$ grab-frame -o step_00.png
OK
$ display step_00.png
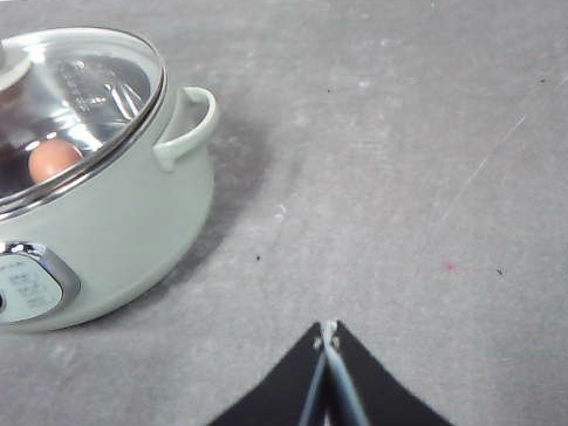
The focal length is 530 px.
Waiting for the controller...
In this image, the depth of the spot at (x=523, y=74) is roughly 53.7 cm.
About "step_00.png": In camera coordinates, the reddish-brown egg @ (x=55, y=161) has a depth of 44.2 cm.
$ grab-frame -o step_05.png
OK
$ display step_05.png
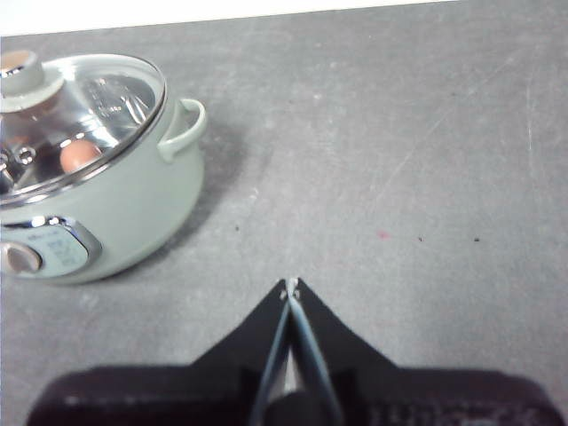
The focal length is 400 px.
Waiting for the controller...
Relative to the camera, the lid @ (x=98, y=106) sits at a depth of 47.7 cm.
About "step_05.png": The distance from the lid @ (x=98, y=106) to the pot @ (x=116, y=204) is 18.6 cm.
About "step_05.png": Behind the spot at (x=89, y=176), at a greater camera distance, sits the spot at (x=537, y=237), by 5.6 cm.
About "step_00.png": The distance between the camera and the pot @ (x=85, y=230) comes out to 36.2 cm.
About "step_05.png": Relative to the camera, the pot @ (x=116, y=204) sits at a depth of 35.4 cm.
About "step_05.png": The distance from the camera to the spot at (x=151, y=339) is 37.4 cm.
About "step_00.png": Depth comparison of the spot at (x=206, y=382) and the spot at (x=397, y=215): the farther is the spot at (x=397, y=215).
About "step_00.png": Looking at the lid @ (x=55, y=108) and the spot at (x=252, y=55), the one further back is the spot at (x=252, y=55).
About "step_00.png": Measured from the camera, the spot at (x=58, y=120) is 50.3 cm away.
